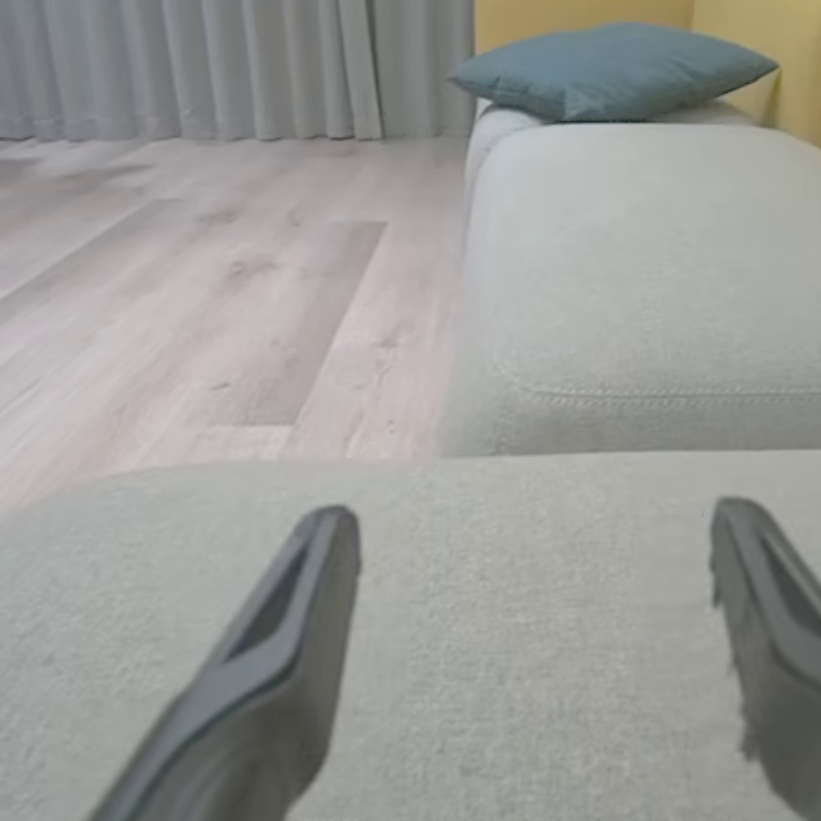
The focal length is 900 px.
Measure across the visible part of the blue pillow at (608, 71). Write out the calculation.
Physical size: about 64.8 cm
Edge pixels: (449, 76), (775, 67)
Apparent size = sqrt((775 - 449)^2 + (76 - 67)^2) = 326 px
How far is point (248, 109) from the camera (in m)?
3.55
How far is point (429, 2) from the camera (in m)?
3.42
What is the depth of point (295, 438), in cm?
127.8
